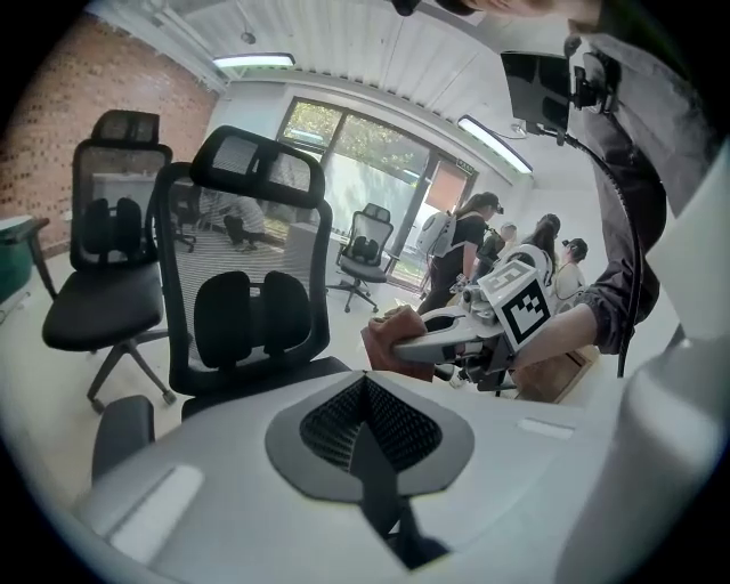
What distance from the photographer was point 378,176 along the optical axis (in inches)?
104.88

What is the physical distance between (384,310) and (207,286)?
193.4 centimetres

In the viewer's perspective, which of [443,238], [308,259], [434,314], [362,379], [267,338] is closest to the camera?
[362,379]

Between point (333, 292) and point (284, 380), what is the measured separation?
1672 millimetres

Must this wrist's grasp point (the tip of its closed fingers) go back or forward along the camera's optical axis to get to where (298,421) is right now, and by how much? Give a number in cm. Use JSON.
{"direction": "back", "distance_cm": 5.4}

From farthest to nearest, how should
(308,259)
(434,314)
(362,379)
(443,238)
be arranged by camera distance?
(443,238), (308,259), (434,314), (362,379)

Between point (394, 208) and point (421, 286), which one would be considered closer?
point (394, 208)

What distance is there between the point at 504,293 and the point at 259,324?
0.502 m

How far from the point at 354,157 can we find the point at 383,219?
1534 mm

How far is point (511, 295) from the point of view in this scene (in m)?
0.141

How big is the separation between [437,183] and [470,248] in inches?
84.60

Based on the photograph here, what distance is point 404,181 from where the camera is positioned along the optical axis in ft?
8.872

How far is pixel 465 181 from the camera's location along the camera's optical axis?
103.58 inches

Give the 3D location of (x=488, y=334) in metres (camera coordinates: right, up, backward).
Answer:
(0.133, -0.051, -0.156)

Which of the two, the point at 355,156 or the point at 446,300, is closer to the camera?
the point at 446,300

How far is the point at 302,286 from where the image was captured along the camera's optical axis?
512 millimetres

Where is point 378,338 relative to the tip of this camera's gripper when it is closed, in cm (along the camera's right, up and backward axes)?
(1.0, -1.3, -10.5)

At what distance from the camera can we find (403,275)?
3.299 metres

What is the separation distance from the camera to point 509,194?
2.426m

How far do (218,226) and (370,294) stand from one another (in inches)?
82.27

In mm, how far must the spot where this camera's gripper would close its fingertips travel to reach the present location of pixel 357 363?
1180

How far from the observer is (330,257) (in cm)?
223.1

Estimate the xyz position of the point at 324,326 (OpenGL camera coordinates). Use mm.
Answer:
(-133, -134, -559)

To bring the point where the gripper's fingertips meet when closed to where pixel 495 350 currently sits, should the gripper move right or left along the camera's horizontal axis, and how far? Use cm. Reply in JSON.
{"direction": "right", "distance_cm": 13.5}

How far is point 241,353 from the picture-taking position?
381 millimetres

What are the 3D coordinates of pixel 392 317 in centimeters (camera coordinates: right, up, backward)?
(3.6, -3.9, -21.2)

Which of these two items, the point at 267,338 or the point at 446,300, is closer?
the point at 267,338
